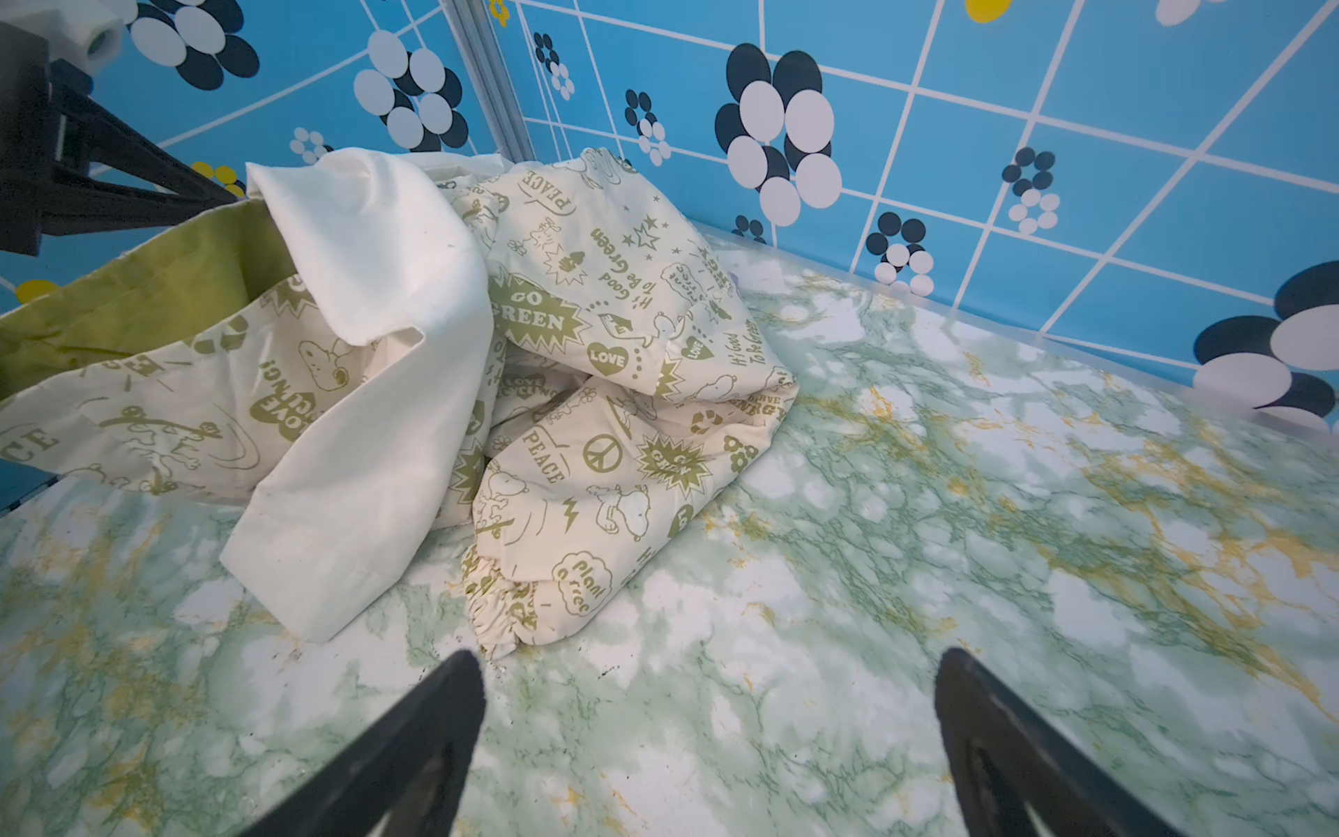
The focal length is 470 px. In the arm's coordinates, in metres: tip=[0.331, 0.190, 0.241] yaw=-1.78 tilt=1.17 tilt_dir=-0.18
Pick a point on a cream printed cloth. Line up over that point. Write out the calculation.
Cream printed cloth: at (616, 377)
Going straight down, the gripper lands at: (722, 773)
Error right in the image ≈ -0.070 m
Error up in the image ≈ 0.215 m
Image right, in the arm's axes = (cos(yaw), sin(yaw)) = (cos(-1.78), sin(-1.78)) = (-0.208, -0.978)
Image up, in the arm's axes = (-sin(yaw), cos(yaw)) = (0.978, -0.208)
Move = error right · image right + error up · image up = -0.070 · (-0.208, -0.978) + 0.215 · (0.978, -0.208) = (0.225, 0.024) m
New position = tip + move = (0.331, 0.190) + (0.225, 0.024) = (0.556, 0.214) m
Length of the move = √(0.225² + 0.024²) = 0.226 m
Already lined up (within 0.02 m)? 0.226 ≥ 0.02, so no
